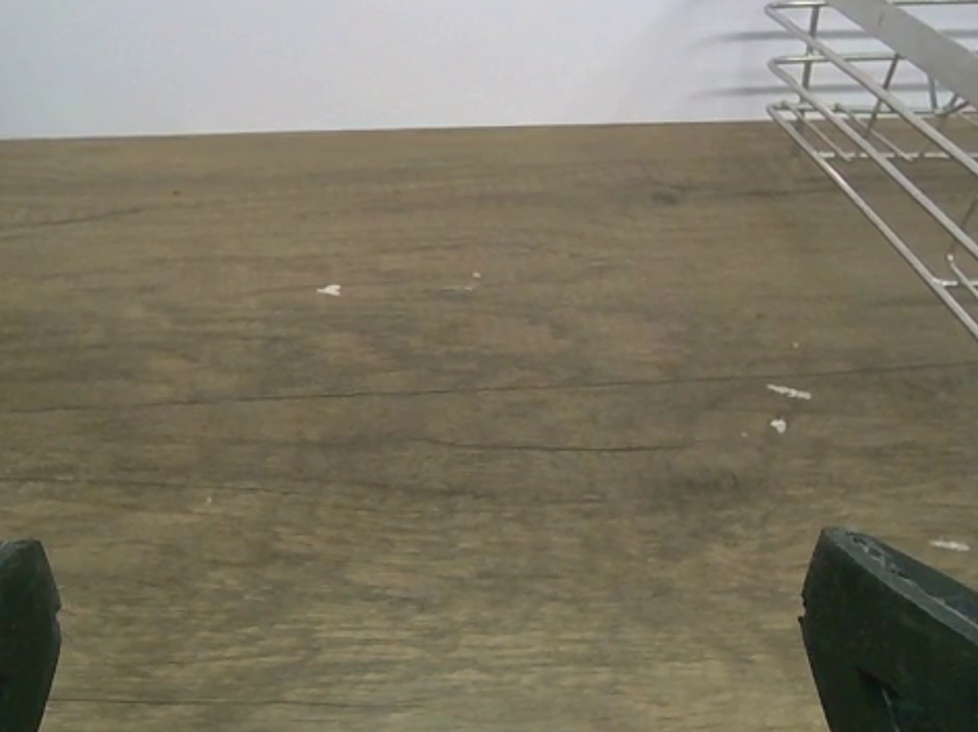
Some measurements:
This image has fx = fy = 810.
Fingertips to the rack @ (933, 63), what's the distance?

26.5 centimetres

